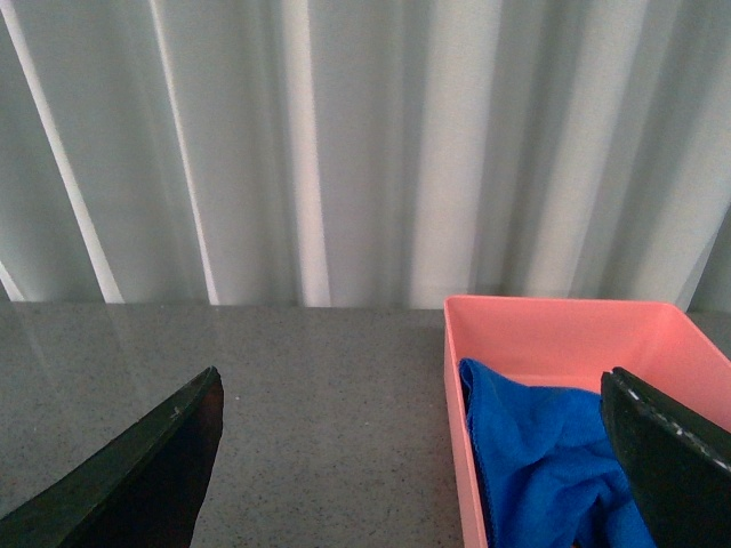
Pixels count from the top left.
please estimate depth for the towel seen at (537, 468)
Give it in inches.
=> About 14.0 inches
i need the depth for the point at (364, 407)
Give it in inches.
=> About 19.8 inches
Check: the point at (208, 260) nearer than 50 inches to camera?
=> Yes
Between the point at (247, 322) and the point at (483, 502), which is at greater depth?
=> The point at (247, 322)
